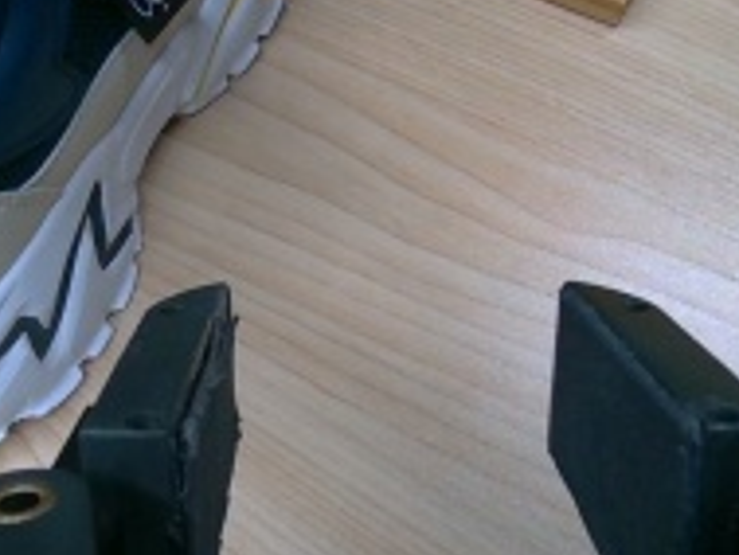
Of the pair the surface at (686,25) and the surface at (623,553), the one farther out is the surface at (686,25).
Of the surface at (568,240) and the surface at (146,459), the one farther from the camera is the surface at (568,240).
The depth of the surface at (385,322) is 8.3 inches.
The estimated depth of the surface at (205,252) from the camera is 8.7 inches.
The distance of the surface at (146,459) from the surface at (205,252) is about 6.0 inches.
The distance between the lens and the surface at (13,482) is 2.7 inches.
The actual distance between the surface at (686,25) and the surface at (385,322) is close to 4.8 inches.
